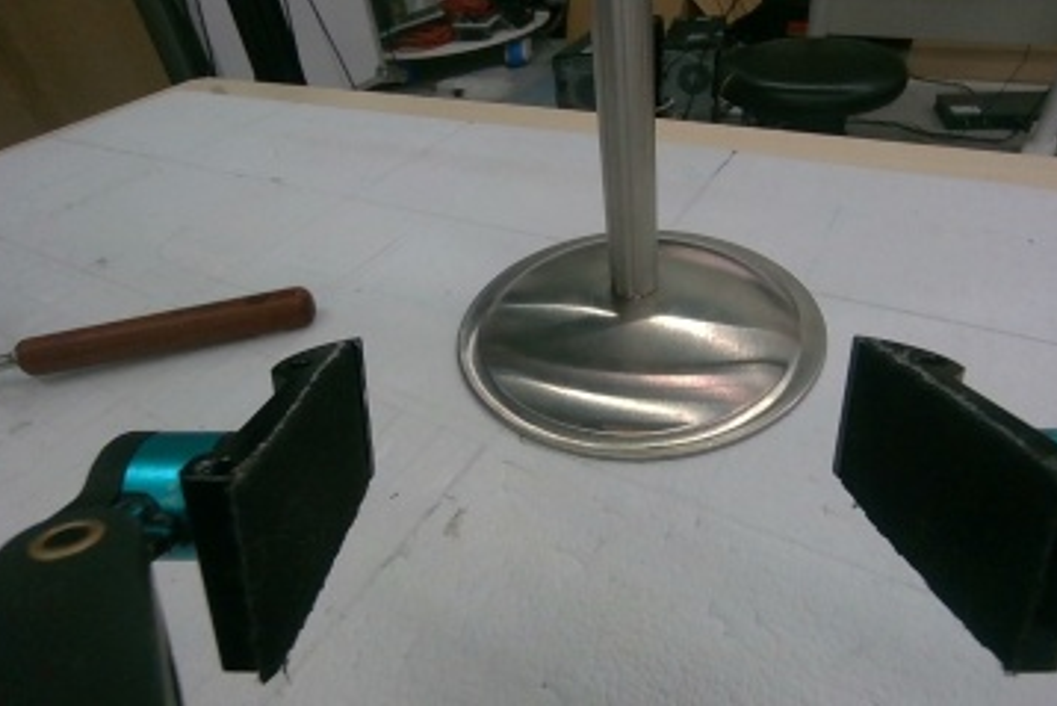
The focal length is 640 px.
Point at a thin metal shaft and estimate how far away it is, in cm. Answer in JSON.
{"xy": [621, 181], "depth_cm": 22.6}
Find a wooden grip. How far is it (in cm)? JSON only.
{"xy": [190, 329], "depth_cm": 28.5}
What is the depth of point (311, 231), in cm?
36.9
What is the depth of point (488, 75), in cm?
240.0
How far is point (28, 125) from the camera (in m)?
1.38
